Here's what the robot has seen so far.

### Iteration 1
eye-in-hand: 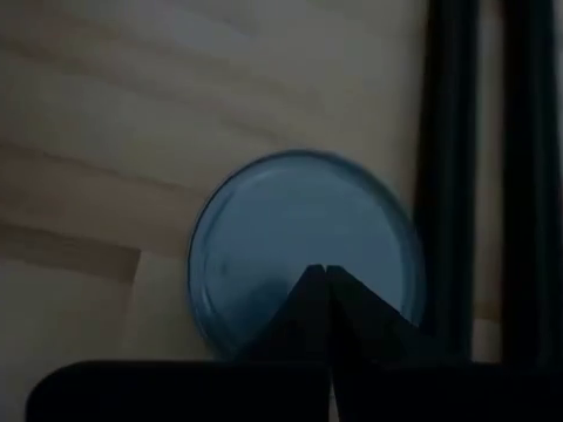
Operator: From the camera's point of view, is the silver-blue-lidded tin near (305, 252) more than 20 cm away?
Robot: no

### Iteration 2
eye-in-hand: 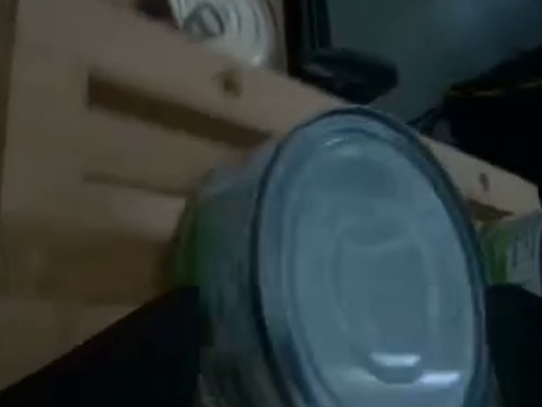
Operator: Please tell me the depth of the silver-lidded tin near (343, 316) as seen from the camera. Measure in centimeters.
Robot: From where the picture was taken, the silver-lidded tin near (343, 316) is about 11 cm away.
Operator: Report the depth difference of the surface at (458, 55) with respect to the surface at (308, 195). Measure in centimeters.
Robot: Compared with the surface at (308, 195), the surface at (458, 55) is farther from the lens by 237 cm.
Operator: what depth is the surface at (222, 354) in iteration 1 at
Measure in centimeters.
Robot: In camera coordinates, the surface at (222, 354) in iteration 1 has a depth of 14 cm.
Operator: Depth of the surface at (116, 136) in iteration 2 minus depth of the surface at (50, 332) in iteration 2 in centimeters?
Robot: The distance from the camera to the surface at (116, 136) in iteration 2 exceeds that to the surface at (50, 332) in iteration 2 by 2 cm.
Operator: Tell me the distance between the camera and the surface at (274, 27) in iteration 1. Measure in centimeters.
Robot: The estimated depth of the surface at (274, 27) in iteration 1 from the camera is 19 cm.
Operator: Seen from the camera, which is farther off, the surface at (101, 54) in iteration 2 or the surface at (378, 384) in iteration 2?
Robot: Of the surface at (101, 54) in iteration 2 and the surface at (378, 384) in iteration 2, the more remote from the camera is the surface at (101, 54) in iteration 2.
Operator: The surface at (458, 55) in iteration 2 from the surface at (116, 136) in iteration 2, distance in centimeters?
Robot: Measured point to point, the surface at (458, 55) in iteration 2 and the surface at (116, 136) in iteration 2 are 256 cm apart.
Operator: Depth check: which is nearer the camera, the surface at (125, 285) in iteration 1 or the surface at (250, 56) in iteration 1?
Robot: Out of the surface at (125, 285) in iteration 1 and the surface at (250, 56) in iteration 1, closest to the camera is the surface at (125, 285) in iteration 1.
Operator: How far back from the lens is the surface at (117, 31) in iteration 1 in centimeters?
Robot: The distance from the camera to the surface at (117, 31) in iteration 1 is 16 cm.
